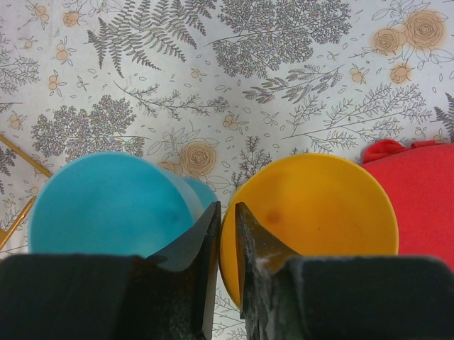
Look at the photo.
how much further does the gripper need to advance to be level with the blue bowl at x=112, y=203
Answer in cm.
2.4 cm
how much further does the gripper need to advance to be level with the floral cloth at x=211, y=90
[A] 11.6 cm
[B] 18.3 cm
B
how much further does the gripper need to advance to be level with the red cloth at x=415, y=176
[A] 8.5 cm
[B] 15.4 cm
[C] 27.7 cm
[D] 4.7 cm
A
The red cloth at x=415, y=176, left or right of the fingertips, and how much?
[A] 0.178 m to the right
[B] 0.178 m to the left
A
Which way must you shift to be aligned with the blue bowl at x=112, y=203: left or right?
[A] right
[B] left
B
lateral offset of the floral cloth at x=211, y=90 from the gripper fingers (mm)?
19 mm to the left
